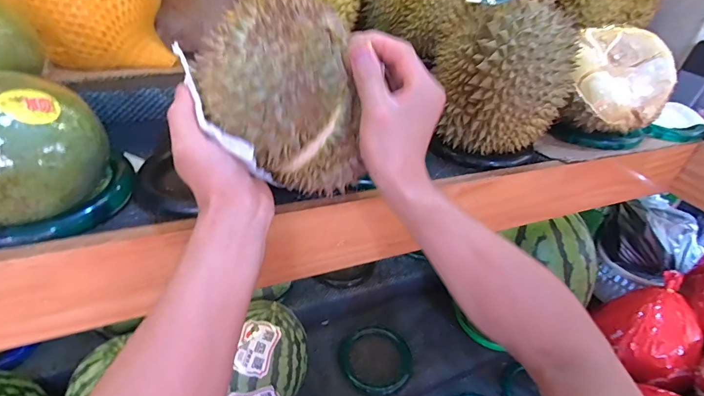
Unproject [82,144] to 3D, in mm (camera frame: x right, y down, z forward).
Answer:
(-217, -44, 311)

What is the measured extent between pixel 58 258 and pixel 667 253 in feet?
3.404

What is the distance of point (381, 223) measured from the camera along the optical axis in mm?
429

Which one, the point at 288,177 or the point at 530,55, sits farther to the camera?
the point at 530,55

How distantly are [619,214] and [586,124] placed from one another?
0.426 m

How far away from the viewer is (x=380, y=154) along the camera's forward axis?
1.002ft

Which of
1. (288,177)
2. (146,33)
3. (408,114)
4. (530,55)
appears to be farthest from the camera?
(146,33)

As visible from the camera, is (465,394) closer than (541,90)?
No

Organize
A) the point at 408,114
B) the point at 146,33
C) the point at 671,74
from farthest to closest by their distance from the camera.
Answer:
1. the point at 671,74
2. the point at 146,33
3. the point at 408,114

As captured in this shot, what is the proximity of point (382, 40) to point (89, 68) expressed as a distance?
0.370 metres

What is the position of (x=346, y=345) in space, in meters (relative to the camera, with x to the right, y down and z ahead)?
(-0.009, 0.297, 0.769)

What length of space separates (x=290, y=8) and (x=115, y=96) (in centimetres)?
24.0

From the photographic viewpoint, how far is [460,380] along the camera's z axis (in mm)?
764

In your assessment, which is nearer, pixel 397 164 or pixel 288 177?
pixel 397 164

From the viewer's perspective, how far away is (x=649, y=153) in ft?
1.884

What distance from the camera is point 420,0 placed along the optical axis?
1.803 ft

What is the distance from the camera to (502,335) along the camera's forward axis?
35.6 centimetres

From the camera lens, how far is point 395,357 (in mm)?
762

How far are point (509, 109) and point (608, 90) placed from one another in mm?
196

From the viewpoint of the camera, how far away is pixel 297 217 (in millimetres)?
388

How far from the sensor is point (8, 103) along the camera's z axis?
0.922 feet

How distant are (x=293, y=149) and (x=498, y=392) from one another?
69.2 cm

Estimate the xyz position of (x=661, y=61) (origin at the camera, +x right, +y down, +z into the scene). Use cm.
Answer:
(44.6, -19.6, 52.8)
